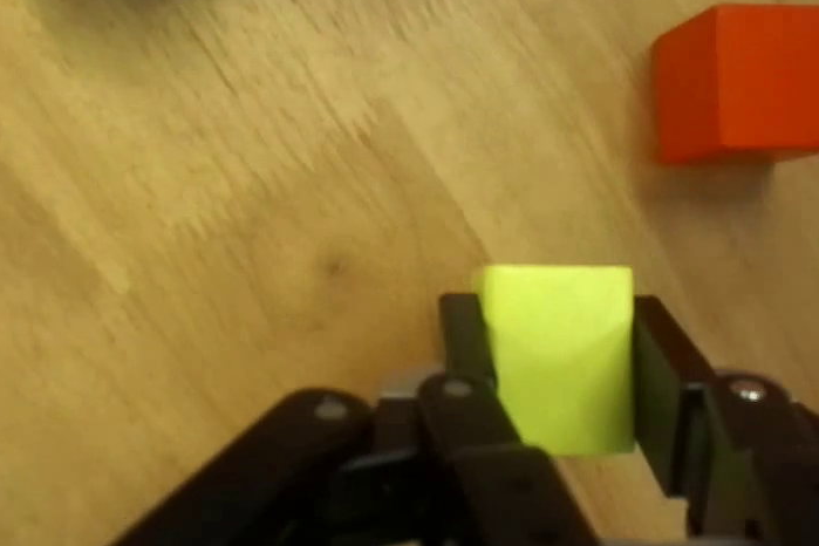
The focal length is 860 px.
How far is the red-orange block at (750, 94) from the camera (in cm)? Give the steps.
Physical size ≈ 3.3 cm
Opposite edges: (747, 5), (753, 157)
Size in pixels = √((753 − 747)² + (157 − 5)²) = 152 px
Depth = focal length × physical size / size in pixels = 860 × 3.3 / 152 = 18.7 cm
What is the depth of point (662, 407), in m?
0.142
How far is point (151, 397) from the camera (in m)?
0.190
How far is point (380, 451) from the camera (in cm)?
11.9
